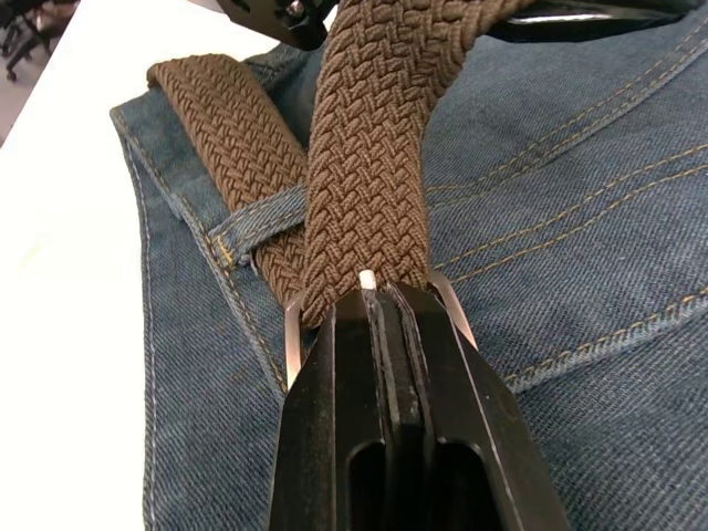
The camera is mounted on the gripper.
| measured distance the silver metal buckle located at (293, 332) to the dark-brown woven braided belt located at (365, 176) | 3.9 cm. |
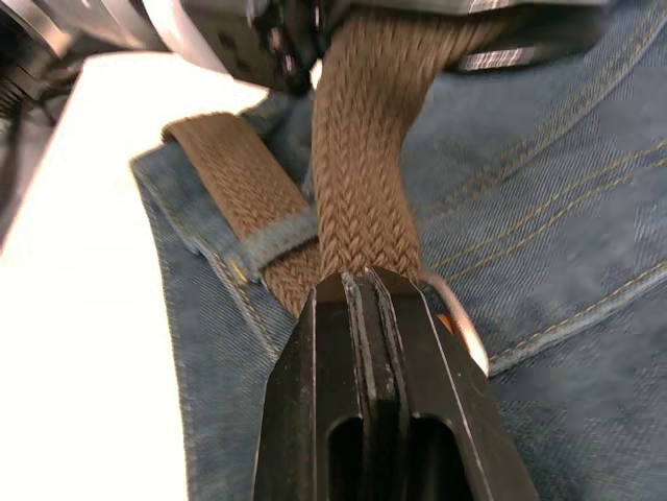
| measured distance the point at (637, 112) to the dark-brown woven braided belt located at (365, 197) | 11.3 cm. |
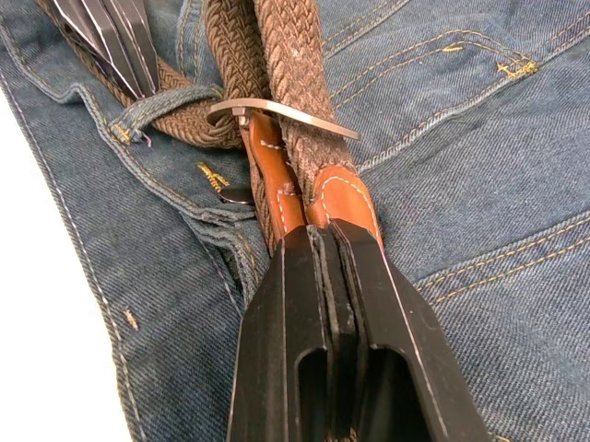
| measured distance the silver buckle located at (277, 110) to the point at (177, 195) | 5.4 cm. |
